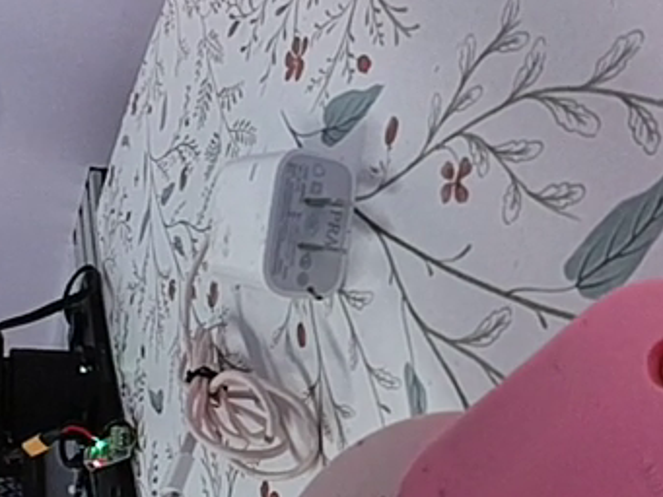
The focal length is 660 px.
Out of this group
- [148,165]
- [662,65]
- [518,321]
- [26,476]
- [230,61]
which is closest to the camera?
[662,65]

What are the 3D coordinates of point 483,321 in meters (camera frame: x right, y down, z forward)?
(0.034, 0.016, 0.144)

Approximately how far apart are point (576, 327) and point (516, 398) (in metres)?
0.012

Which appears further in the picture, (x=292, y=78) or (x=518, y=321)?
(x=292, y=78)

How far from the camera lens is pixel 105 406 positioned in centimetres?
40.7

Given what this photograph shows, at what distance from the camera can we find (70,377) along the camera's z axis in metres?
0.413

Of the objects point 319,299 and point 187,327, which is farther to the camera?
point 187,327

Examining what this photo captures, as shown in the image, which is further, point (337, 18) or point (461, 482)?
point (337, 18)

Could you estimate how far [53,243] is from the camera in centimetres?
61.8

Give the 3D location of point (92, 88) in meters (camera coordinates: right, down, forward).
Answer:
(-0.201, -0.137, 0.527)

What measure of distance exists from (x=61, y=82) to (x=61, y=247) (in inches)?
7.03

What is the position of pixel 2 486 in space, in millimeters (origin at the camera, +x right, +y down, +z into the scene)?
(-433, 293, 752)

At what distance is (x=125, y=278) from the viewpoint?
418 mm

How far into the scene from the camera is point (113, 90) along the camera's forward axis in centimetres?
53.5

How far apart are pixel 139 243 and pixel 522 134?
0.299m

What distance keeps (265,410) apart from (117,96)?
1.337 feet

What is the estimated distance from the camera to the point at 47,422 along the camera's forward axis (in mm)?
400

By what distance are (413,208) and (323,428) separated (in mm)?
73

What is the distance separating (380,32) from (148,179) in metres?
0.238

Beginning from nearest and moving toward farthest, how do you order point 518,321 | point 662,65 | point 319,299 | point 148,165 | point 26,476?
point 662,65 → point 518,321 → point 319,299 → point 148,165 → point 26,476

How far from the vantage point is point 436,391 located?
15.4 cm

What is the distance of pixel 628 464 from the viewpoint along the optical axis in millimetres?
64

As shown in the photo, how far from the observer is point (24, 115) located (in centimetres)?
52.1
